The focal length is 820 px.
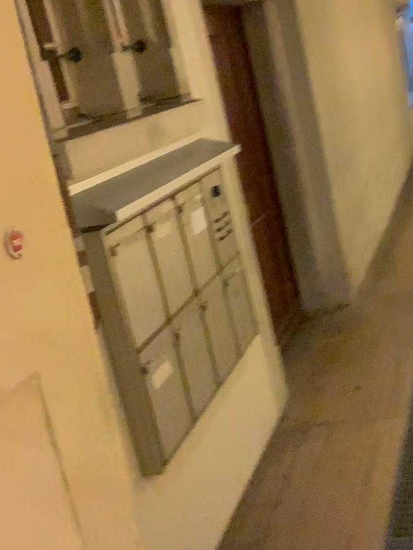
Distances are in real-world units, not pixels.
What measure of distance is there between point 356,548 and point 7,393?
5.46ft

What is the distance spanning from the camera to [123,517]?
2241 millimetres

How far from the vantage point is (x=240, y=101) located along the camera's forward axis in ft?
16.2

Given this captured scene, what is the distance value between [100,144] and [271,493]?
1.66 meters

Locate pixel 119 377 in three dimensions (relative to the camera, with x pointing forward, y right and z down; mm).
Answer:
(2540, -263, 312)

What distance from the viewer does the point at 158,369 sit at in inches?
111

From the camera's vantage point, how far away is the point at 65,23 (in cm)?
294

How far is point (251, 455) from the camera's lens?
146 inches

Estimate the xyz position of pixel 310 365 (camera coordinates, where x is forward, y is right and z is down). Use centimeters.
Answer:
(469, 59, 52)

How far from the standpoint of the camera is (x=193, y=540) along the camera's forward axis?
2919 mm

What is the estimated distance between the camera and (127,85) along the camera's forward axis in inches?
124

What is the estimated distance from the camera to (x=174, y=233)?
297 cm

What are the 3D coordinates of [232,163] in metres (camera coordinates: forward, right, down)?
(3.62, 0.11, -0.49)

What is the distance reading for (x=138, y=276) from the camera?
2.72m
